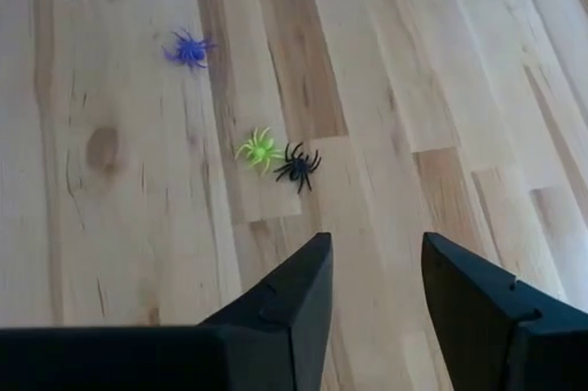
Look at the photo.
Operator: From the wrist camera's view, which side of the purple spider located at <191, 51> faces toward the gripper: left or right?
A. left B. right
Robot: B. right
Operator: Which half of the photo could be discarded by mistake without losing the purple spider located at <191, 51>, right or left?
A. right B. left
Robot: A. right
